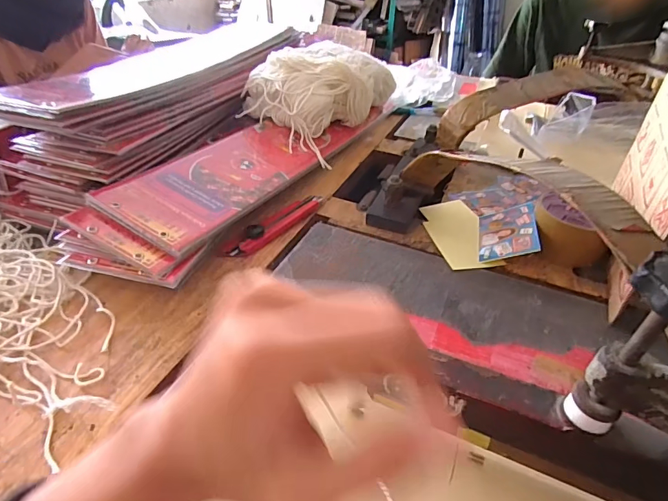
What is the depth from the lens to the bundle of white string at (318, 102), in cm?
64.3
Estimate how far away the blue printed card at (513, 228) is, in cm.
46.5
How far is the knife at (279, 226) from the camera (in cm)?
47.8
